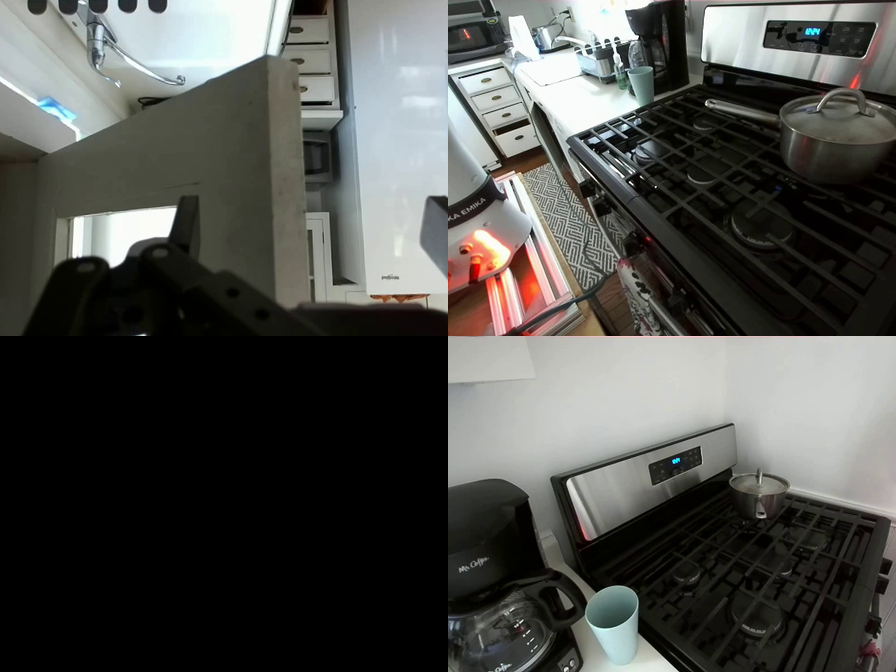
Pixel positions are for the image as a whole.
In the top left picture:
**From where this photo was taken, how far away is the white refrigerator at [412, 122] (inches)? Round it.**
65 inches

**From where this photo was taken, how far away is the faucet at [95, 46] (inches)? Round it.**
43 inches

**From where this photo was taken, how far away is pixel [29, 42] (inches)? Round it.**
36 inches

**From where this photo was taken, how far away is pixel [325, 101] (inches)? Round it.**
72 inches

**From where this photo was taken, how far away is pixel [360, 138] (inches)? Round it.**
64 inches

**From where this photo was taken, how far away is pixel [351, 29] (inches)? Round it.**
67 inches

